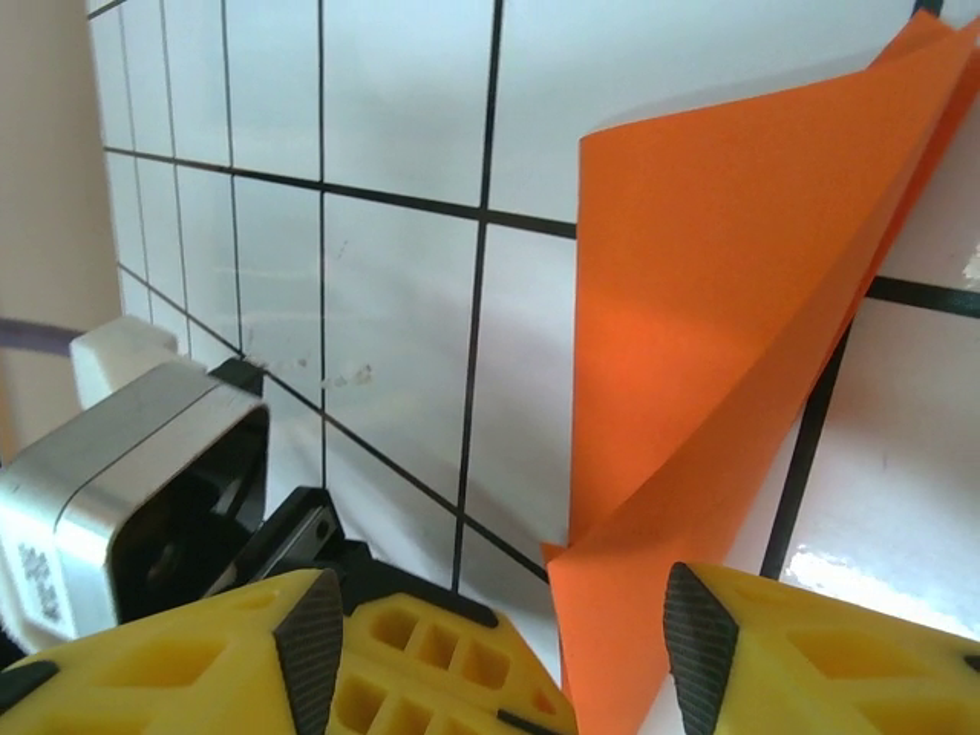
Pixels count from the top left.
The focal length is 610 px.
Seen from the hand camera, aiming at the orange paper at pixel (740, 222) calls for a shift up.
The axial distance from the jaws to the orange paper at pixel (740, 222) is five centimetres.
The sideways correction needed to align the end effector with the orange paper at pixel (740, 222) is five centimetres to the right.
